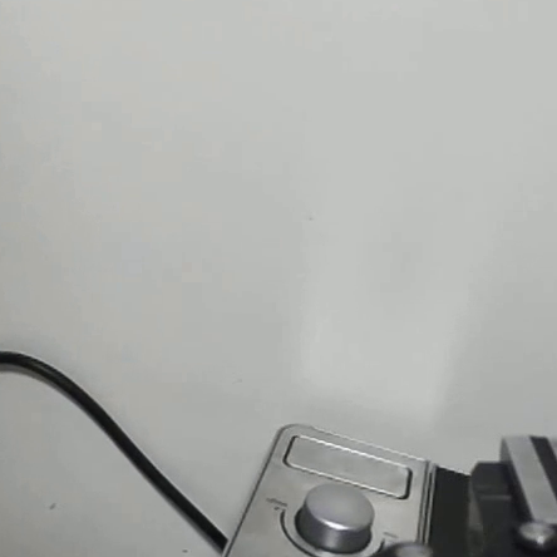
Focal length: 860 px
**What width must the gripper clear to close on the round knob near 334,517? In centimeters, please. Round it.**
From the image, the width of the round knob near 334,517 is estimated at 3 cm.

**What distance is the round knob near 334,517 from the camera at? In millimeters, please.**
The depth of the round knob near 334,517 is 353 mm.

